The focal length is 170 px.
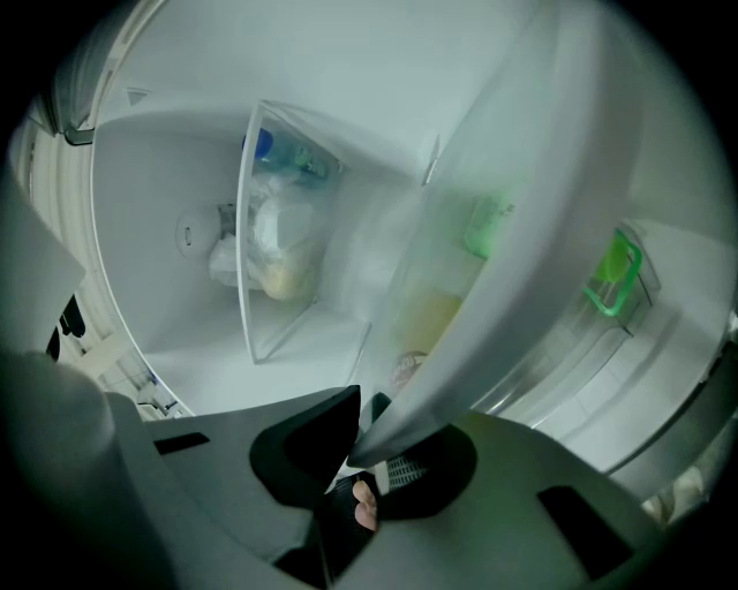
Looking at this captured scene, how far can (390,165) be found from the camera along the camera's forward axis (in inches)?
11.06

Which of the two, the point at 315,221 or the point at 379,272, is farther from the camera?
the point at 379,272

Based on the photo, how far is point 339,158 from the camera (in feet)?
0.997

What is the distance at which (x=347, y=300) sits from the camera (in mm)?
514

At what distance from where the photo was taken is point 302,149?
21.7 cm

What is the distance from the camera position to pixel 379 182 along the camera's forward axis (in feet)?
1.187

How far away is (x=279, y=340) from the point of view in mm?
365

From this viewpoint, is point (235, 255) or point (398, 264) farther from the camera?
point (398, 264)

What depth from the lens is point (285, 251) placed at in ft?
0.970

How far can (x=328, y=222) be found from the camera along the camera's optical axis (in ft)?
1.362

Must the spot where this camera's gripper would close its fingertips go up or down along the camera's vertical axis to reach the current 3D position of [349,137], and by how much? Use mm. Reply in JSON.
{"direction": "up", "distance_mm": 279}

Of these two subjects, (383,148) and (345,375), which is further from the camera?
(345,375)

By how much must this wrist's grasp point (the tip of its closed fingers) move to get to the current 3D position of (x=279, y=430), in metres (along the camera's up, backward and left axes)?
(0.003, 0.055, 0.026)

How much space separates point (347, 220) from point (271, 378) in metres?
0.395

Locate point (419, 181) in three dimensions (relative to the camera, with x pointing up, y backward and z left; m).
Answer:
(0.247, -0.323, -0.108)

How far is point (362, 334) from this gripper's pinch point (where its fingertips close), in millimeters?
371

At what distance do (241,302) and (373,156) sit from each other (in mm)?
321

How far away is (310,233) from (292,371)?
0.292m

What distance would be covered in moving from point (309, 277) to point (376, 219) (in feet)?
0.733

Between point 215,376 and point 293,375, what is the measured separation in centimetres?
15.3

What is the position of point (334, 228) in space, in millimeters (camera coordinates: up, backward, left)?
(181, -436, 88)

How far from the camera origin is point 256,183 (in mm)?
213

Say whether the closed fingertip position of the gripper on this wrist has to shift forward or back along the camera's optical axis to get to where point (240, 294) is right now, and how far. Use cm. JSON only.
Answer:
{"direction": "forward", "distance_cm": 11.2}

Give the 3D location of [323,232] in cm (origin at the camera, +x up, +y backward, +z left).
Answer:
(16.4, -41.3, 11.2)

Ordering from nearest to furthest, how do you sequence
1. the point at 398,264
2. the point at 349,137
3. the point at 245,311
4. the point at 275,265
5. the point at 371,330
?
the point at 349,137 < the point at 245,311 < the point at 275,265 < the point at 398,264 < the point at 371,330

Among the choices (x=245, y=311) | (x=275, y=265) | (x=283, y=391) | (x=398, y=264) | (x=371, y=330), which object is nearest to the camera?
(x=245, y=311)

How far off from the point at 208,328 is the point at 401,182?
1.840 feet
